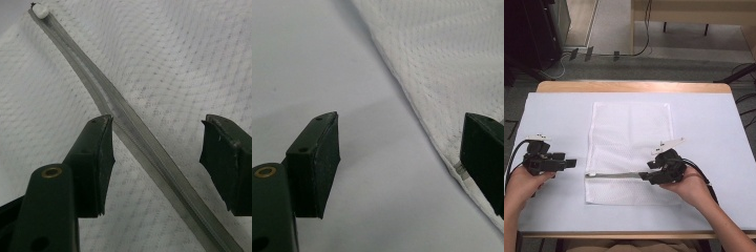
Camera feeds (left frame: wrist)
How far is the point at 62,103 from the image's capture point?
0.17 metres

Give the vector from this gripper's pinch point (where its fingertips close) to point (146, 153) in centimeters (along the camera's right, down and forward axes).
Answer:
(-0.6, 1.0, 2.5)

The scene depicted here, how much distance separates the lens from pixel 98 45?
0.18 meters

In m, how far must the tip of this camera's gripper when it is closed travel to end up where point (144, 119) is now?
0.03

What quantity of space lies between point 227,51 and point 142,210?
4.51 inches

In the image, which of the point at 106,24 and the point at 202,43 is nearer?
the point at 202,43

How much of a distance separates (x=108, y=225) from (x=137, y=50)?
0.11 meters

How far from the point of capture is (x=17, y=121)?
17.6 cm

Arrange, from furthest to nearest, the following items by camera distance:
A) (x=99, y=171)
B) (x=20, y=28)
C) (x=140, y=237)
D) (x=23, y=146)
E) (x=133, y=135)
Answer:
(x=20, y=28) → (x=23, y=146) → (x=133, y=135) → (x=140, y=237) → (x=99, y=171)

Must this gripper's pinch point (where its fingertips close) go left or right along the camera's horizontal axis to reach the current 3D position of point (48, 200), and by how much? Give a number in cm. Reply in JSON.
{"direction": "left", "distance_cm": 3.7}

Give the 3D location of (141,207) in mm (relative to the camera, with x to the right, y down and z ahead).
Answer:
(9, 45, 126)

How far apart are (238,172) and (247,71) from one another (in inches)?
3.67

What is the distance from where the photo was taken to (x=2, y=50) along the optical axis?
0.673 ft

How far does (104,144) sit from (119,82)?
0.265ft

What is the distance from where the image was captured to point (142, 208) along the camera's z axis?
12.6 cm

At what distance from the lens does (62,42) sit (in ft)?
0.62

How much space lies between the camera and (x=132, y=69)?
0.15 meters

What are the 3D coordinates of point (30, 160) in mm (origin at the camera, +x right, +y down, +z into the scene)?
(-64, 23, 160)

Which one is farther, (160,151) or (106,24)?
(106,24)

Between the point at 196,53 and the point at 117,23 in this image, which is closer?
the point at 196,53

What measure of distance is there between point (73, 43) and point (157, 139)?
11.0 centimetres

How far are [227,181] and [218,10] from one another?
135 millimetres

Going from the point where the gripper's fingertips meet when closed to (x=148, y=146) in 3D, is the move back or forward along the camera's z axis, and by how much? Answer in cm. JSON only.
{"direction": "forward", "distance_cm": 2.4}

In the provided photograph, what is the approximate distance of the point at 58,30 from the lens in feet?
0.64

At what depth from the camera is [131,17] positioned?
0.586ft

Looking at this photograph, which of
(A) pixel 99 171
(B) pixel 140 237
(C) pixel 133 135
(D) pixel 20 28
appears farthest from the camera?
(D) pixel 20 28

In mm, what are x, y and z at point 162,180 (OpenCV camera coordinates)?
(21, 31, 128)
